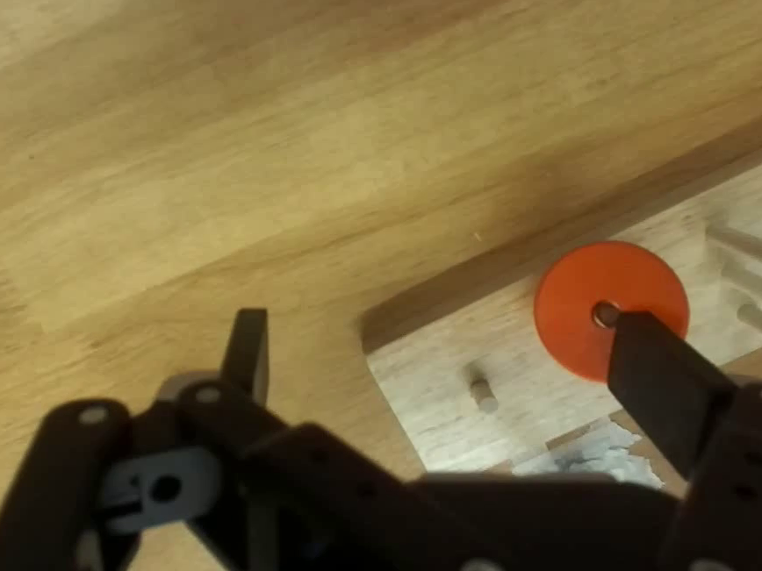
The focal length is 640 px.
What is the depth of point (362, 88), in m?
0.187
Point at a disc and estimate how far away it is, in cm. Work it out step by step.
Pixel: (606, 274)
Opposite edges: (543, 342), (671, 269)
Apparent size = sqrt((671 - 543)**2 + (342 - 269)**2) = 147 px
True size ~ 3.6 cm
Depth = focal length * true size / apparent size = 640 * 3.6 / 147 = 15.7 cm
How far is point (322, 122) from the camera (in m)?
0.190
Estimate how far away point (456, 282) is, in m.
0.199
